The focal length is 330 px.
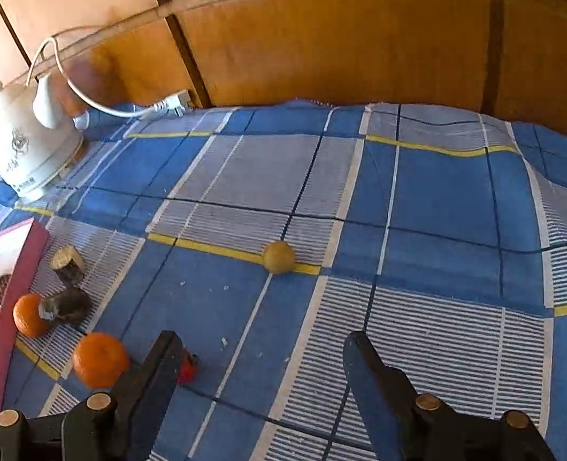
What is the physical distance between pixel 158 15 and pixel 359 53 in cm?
27.2

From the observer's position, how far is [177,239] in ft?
0.931

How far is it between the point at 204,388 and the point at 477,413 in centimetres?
17.4

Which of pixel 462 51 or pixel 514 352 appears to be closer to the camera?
pixel 514 352

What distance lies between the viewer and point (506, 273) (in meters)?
0.199

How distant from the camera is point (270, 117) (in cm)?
37.4

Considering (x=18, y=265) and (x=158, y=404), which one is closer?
(x=158, y=404)

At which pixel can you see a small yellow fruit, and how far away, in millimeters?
(278,256), 231 millimeters

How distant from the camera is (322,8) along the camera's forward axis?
0.994 ft

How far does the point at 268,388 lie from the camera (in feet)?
0.611

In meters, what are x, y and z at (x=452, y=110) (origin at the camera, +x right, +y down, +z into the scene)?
(0.196, -0.139, 0.326)

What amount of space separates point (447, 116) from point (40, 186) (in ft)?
1.835

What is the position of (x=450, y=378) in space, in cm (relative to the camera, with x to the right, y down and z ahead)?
(10.3, 8.8, 16.7)

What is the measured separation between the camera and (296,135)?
0.342 m

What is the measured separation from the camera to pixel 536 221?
0.204m

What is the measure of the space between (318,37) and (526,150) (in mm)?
261

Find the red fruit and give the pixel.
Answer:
[188, 366]

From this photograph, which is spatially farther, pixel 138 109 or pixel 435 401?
pixel 138 109

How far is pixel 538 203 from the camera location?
0.205 meters
